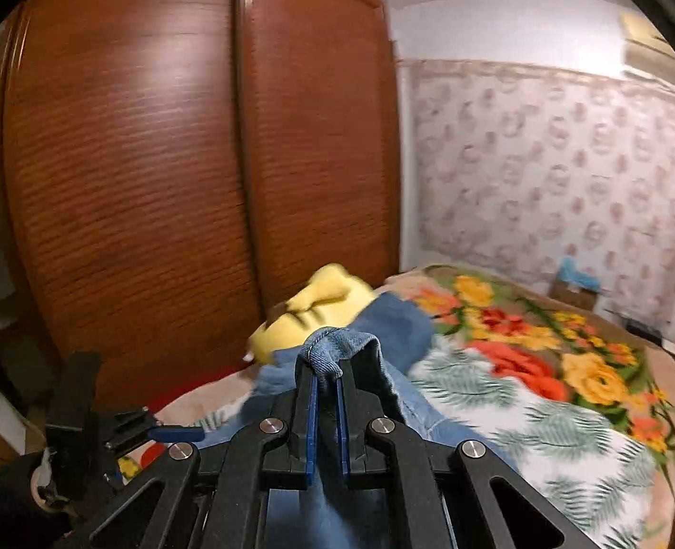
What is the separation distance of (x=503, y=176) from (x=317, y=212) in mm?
1394

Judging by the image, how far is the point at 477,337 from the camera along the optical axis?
3.297ft

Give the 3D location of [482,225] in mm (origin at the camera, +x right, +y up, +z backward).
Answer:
(995, 350, -1989)

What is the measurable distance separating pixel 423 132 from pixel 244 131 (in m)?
1.63

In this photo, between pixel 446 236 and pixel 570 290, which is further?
pixel 446 236

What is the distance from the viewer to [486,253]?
6.654 ft

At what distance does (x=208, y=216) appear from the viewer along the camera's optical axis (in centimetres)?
87.1

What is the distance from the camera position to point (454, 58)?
1.68m

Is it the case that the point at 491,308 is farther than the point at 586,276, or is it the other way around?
the point at 586,276

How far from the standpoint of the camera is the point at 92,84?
0.50 m

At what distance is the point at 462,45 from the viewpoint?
1.59m

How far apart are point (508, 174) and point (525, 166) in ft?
0.46

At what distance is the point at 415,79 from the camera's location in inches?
76.16

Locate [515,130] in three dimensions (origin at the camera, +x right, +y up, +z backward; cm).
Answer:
(112.9, 92.8, -160.9)

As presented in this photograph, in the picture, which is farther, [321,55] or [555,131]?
[555,131]

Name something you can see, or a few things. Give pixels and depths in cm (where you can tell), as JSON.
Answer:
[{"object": "slatted brown wooden wardrobe", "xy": [185, 159], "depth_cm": 77.0}, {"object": "floral blanket", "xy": [542, 331]}]

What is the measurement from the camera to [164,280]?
814 millimetres

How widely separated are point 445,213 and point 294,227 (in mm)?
1466
